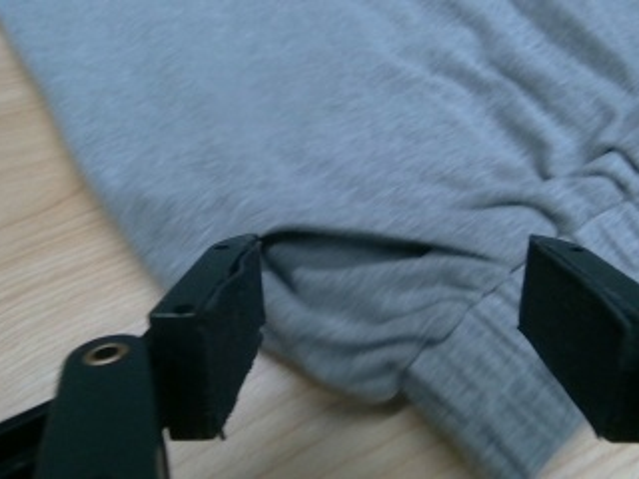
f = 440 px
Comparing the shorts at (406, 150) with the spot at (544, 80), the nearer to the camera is the shorts at (406, 150).
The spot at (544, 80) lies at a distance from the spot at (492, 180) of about 3.2 inches.
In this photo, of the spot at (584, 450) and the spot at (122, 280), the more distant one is the spot at (122, 280).
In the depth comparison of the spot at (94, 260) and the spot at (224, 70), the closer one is the spot at (94, 260).
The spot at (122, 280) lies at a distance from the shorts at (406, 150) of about 4.8 inches.
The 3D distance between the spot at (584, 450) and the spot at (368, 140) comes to 5.4 inches.
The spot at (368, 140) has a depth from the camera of 7.4 inches.
